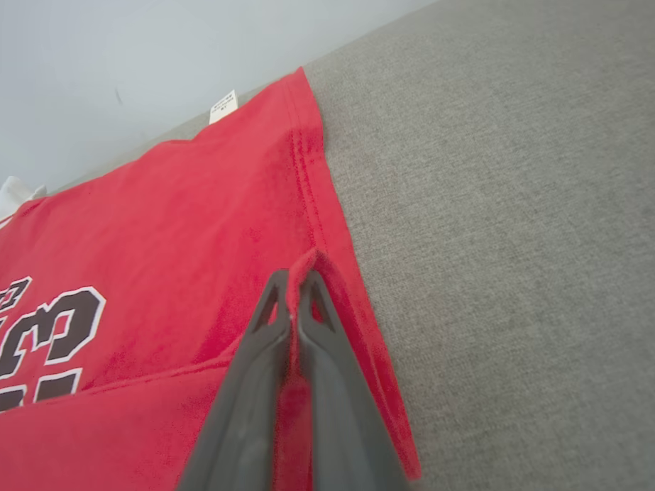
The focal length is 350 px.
* **closest to lens, pixel column 189, row 186 or pixel column 277, row 210:** pixel column 277, row 210
* **farther from lens, pixel column 441, row 350 or pixel column 380, row 246:** pixel column 380, row 246
* **pixel column 265, row 254 camera range (cm):** 16.0
* **viewer distance to pixel column 244, row 262 (cm):** 16.2
* **depth to pixel column 534, row 99 (cm):** 17.8
* **real distance pixel column 534, row 99 to pixel column 380, row 246 (cm):** 10.8
* **pixel column 441, row 350–pixel column 189, row 186 distance (cm):** 17.5
